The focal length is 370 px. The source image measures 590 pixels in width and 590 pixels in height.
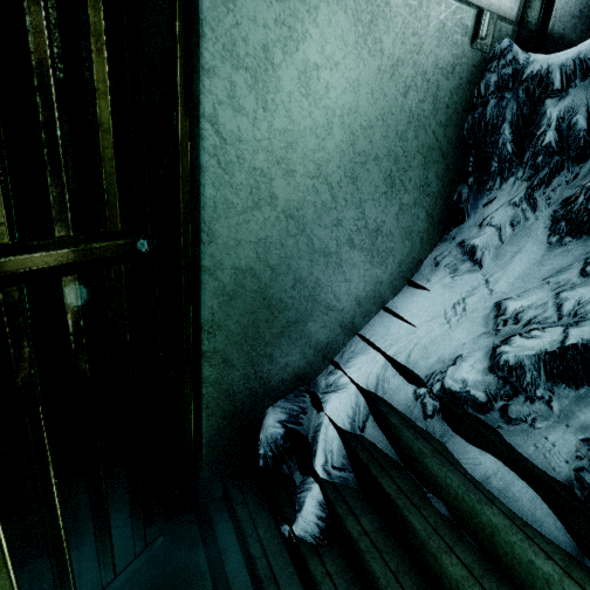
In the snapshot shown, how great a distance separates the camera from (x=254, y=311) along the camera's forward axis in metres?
1.79

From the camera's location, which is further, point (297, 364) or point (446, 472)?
point (297, 364)

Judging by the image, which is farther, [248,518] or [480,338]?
[248,518]

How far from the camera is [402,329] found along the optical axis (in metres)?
1.93

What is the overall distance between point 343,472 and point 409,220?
51.5 inches

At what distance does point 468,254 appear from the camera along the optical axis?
186cm

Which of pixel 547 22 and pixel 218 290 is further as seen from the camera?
pixel 547 22

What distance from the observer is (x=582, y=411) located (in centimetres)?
117

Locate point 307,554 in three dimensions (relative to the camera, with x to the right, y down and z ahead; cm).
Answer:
(5, 105, 151)

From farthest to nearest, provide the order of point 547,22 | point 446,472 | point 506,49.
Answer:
point 547,22, point 506,49, point 446,472

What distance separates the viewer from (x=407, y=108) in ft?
5.74

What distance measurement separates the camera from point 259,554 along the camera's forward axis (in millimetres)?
1653

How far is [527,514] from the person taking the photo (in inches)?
46.5

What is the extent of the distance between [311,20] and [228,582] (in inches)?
93.5

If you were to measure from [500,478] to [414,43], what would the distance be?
1834 mm

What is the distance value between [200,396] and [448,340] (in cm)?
121

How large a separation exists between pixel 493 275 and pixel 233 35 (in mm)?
1448

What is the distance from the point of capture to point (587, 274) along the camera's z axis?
50.2 inches

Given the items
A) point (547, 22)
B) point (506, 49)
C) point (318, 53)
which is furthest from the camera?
point (547, 22)

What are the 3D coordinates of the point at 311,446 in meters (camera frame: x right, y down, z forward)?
(0.09, 0.76, 1.87)

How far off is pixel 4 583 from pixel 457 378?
5.52 feet

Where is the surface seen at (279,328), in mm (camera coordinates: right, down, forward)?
(-72, 168, 1883)

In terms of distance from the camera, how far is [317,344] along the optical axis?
2.02m
